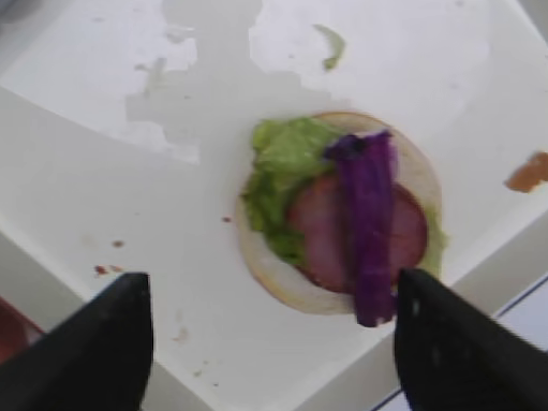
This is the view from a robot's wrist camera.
The camera sees pixel column 527, row 107 at a depth of 23cm.
From where the picture was taken, pixel column 408, row 346 is about 11cm away.
From where the picture was taken, pixel column 539, row 275 is about 24cm away.
Relative to the camera, pixel column 499, row 215 sits at a depth of 25cm.
From the lens, pixel column 53, row 310 is about 23cm away.
The direct distance between pixel column 49, row 31 and pixel column 499, row 215 works out to 21cm.
From where the picture was taken, pixel column 49, row 31 is about 20cm away.
